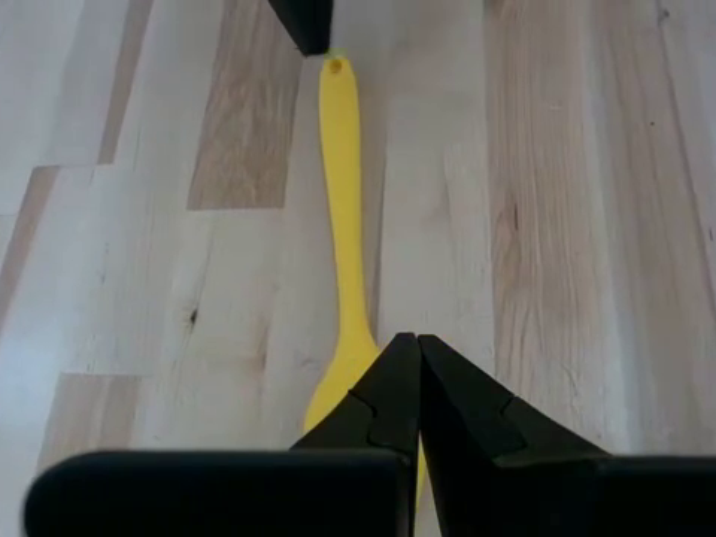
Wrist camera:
From the camera, how far is point (211, 330)? Roughly is fine.

20 cm

From the camera, how far is point (139, 117)? Roughly is fine.

24 cm

From the camera, how far is point (143, 193)? Roughly is fine.

23 cm

From the camera, how far is point (38, 378)? Roughly is fine.

21 cm

From the camera, how far is point (5, 372)? Roughly is fine.

21 cm

From the camera, how far is point (691, 357)? Roughly is fine.

16 cm

So how far away from us is point (707, 187) in this picture? Roughly is fine.

18 cm

